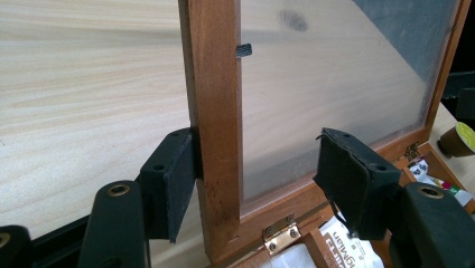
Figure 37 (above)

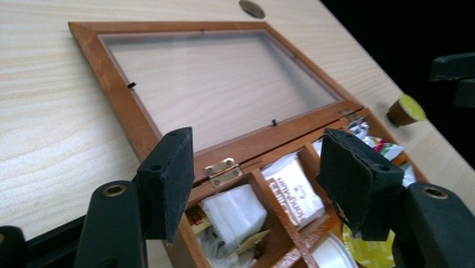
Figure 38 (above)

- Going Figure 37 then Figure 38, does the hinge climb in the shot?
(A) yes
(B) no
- A
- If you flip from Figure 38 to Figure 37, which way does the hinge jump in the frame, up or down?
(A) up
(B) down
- B
